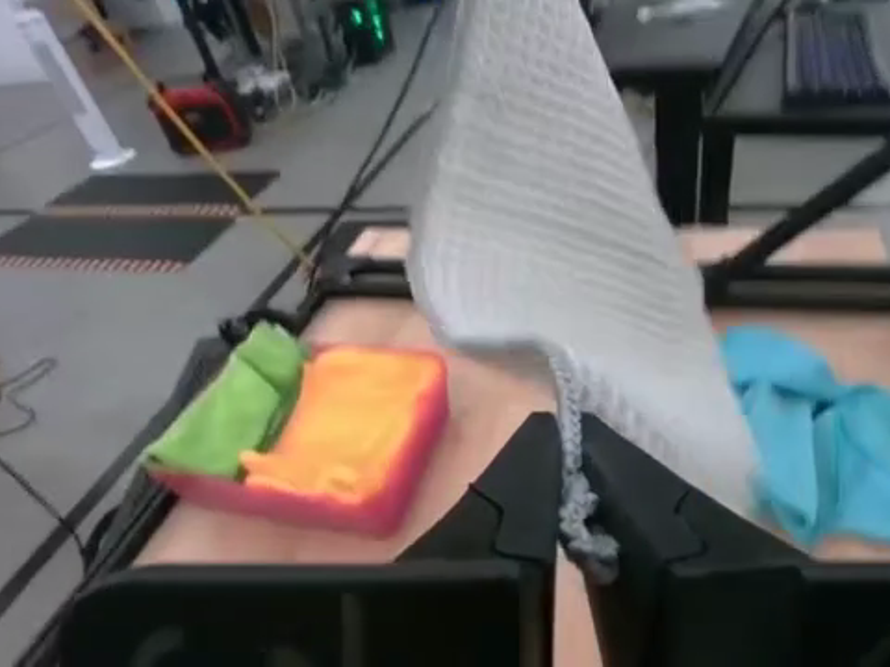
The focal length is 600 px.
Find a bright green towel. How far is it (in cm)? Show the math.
Location: (230, 423)
Edges: (185, 472), (298, 344)
Size in pixels = √((298 − 185)² + (472 − 344)²) = 171 px
True size ≈ 16.6 cm
Depth = focal length × true size / size in pixels = 600 × 16.6 / 171 = 58.2 cm
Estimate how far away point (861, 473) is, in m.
0.486
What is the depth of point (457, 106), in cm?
14.6
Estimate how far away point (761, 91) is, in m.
0.992
